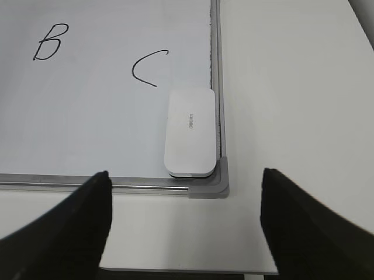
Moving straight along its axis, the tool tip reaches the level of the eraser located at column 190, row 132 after 21.9 centimetres.
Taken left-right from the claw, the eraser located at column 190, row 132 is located 1.0 centimetres right.
